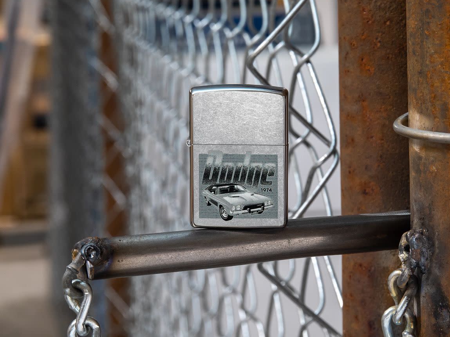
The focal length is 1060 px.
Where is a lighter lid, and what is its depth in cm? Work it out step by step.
Location: (238, 115)
Edges: (189, 113), (287, 116)
Span in the image = √((287 − 189)² + (116 − 113)²) = 98 px
Physical span ≈ 3.8 cm
Distance from the camera = focal length × physical span / span in the image = 1060 × 3.8 / 98 = 41.1 cm
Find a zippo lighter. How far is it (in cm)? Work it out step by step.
Location: (238, 156)
Edges: (237, 85), (239, 226)
Span in the image = √((239 − 237)² + (226 − 85)²) = 141 px
Physical span ≈ 5.6 cm
Distance from the camera = focal length × physical span / span in the image = 1060 × 5.6 / 141 = 42.1 cm
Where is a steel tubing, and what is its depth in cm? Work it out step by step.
Location: (250, 245)
Edges: (95, 266), (407, 226)
Span in the image = √((407 − 95)² + (266 − 226)²) = 315 px
Physical span ≈ 12.3 cm
Distance from the camera = focal length × physical span / span in the image = 1060 × 12.3 / 315 = 41.4 cm
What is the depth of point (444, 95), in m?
0.388
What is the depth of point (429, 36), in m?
0.390
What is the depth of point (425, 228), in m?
0.403
